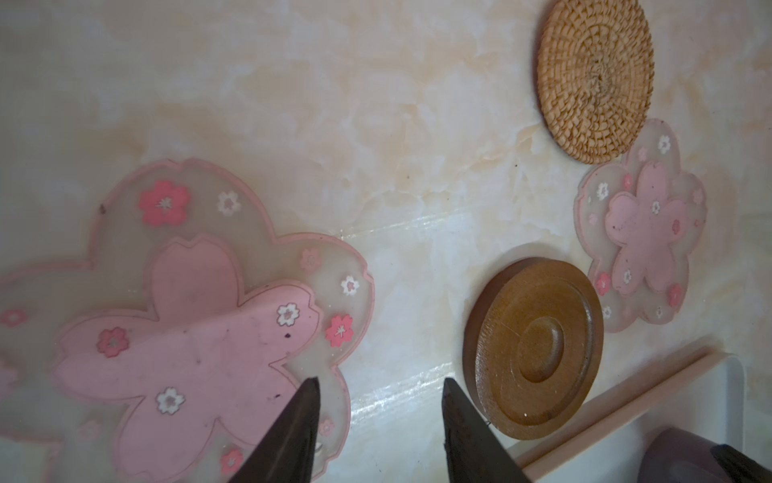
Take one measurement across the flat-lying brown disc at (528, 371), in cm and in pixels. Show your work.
Real span: about 11.0 cm
Edges: (518, 439), (546, 259)
Span in the image = sqrt((546 - 518)^2 + (439 - 259)^2) = 182 px
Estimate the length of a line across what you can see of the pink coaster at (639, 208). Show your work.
Real span: about 14.5 cm
Edges: (625, 153), (668, 321)
Span in the image = sqrt((668 - 625)^2 + (321 - 153)^2) = 173 px
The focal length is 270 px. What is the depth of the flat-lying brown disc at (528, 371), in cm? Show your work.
Distance = focal length * real span / span in the image = 270 * 11.0 / 182 = 16.3 cm
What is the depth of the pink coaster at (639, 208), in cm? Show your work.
Distance = focal length * real span / span in the image = 270 * 14.5 / 173 = 22.6 cm
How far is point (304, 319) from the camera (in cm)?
13.2
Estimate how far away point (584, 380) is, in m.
0.190
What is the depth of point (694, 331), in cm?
24.8
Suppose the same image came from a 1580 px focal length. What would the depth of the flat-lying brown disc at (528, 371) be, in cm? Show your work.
Distance = focal length * real span / span in the image = 1580 * 11.0 / 182 = 95.5 cm
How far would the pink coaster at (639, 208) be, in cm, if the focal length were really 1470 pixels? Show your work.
Distance = focal length * real span / span in the image = 1470 * 14.5 / 173 = 123.2 cm
